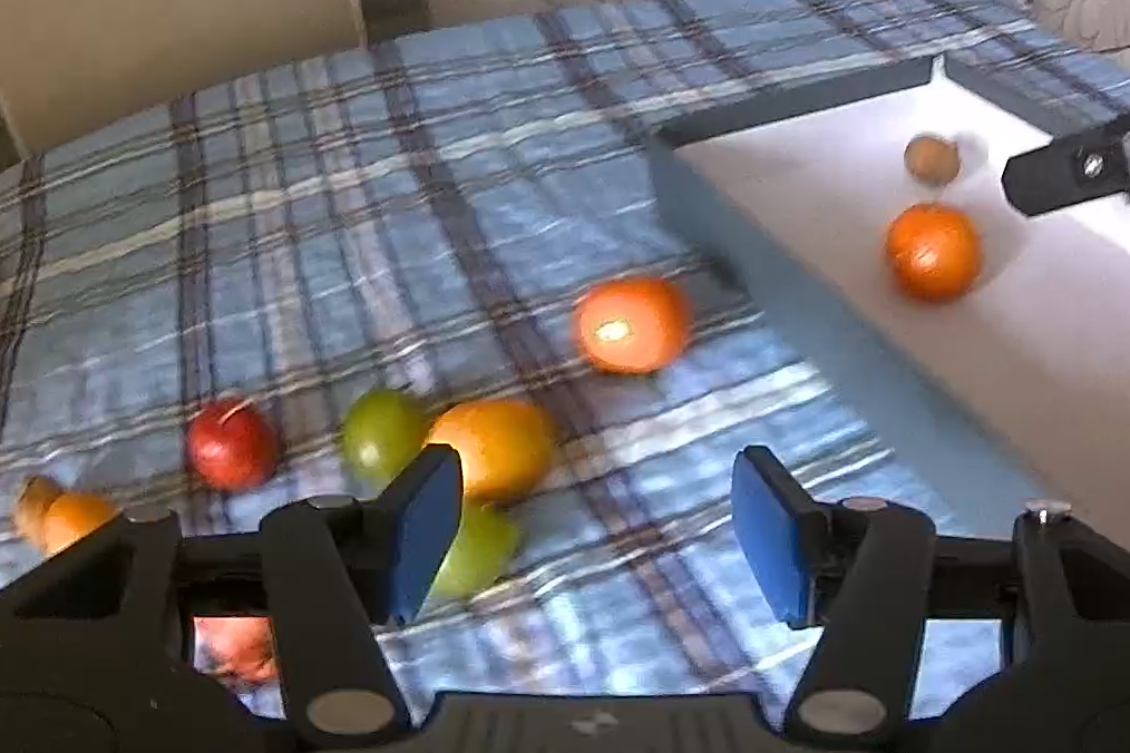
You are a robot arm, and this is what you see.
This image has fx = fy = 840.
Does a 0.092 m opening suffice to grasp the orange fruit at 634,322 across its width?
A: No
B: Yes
B

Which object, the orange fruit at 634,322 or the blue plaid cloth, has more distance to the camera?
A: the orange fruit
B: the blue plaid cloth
B

